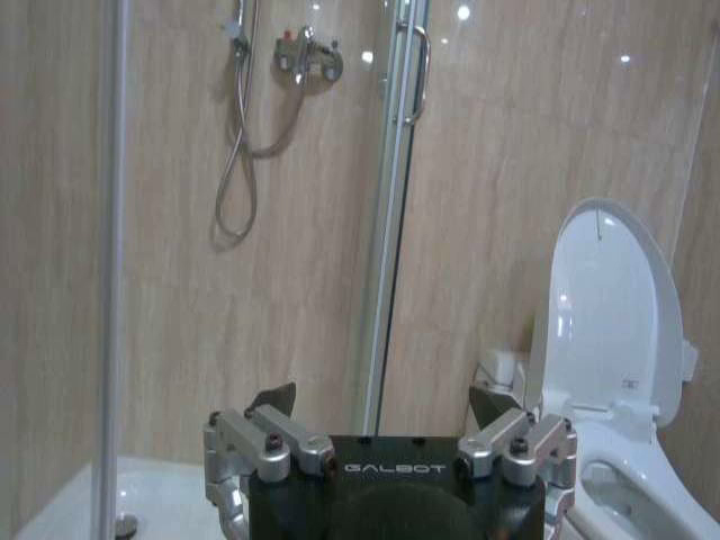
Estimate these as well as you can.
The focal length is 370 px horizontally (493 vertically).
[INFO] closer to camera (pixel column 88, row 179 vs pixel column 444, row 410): Pixel column 88, row 179
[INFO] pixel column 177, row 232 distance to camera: 1.13m
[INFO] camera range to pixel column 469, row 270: 1.26m
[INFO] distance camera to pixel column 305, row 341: 1.20m
